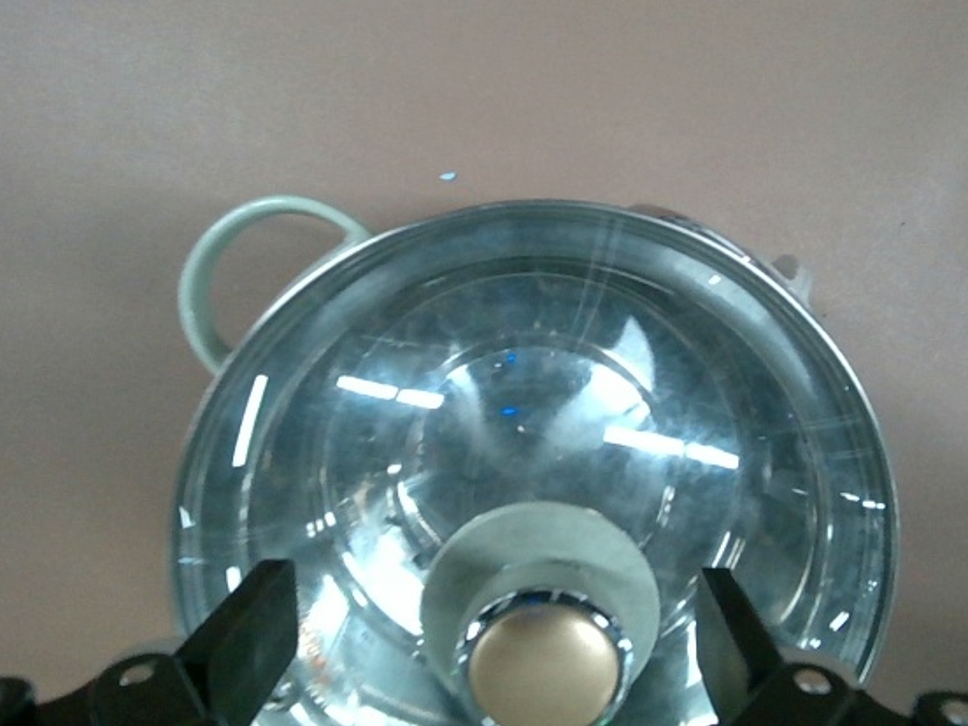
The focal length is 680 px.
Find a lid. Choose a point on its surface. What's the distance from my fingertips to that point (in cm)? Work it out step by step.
Where the fingertips would meet: pixel (497, 603), depth ≈ 16.4 cm
Lid: pixel (591, 356), depth ≈ 31.3 cm
Forward = object depth − fingertip depth = 31.3 − 16.4 = 14.9 cm
Right of the fingertips ≈ 3.4 cm
Down from the fingertips ≈ -5.7 cm
Total distance = √(forward² + right² + down²) = √(14.9² + 3.4² + (-5.7)²) = 16.3 cm
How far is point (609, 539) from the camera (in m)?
0.19
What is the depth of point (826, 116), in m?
0.34
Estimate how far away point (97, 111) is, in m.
0.33
